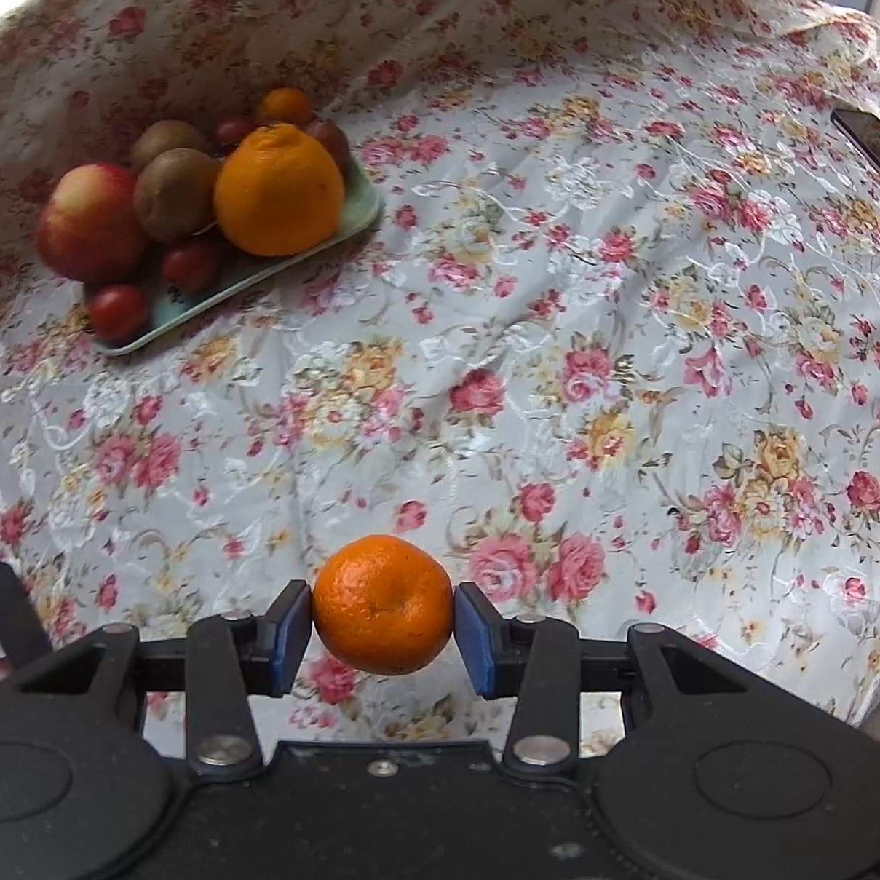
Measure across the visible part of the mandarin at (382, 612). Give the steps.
True size ~ 3.4 cm
Edges: (382, 534), (382, 675)
Size in the image = 675 - 534 = 141 px
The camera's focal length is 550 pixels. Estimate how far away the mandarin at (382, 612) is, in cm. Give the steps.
Distance from the camera = focal length * true size / size in the image = 550 * 3.4 / 141 = 13.3 cm
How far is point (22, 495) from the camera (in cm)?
25.7
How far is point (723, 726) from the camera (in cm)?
5.4
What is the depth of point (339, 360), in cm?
25.1
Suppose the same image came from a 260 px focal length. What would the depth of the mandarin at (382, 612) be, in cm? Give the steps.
Distance from the camera = focal length * true size / size in the image = 260 * 3.4 / 141 = 6.3 cm
